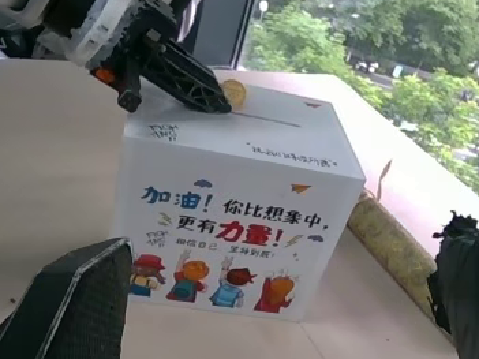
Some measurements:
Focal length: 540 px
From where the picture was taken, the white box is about 38.0 cm away.
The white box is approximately 16.6 cm in width.
